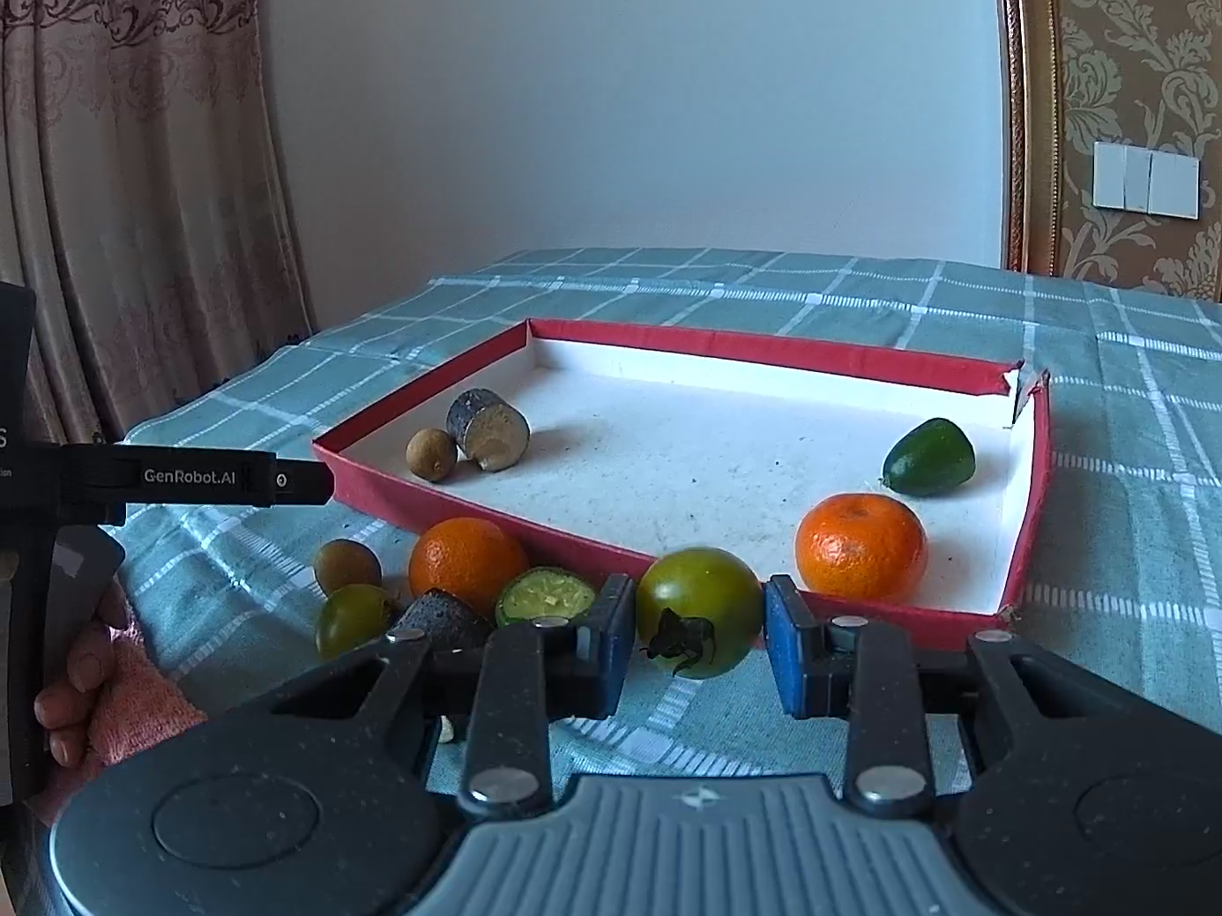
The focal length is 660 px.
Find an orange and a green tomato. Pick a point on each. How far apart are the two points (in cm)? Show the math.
Orange: at (864, 547), depth ≈ 20.3 cm
Green tomato: at (697, 599), depth ≈ 13.2 cm
Offset across the image ≈ 5.3 cm
Depth offset = 20.3 − 13.2 = 7.1 cm
Straight-line distance = √(offset across the image² + depth offset²) = √(5.3² + 7.1²) = 8.9 cm
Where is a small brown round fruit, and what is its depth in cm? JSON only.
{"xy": [340, 563], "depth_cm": 22.8}
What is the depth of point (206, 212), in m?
0.862
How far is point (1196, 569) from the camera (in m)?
0.207
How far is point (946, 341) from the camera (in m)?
0.446
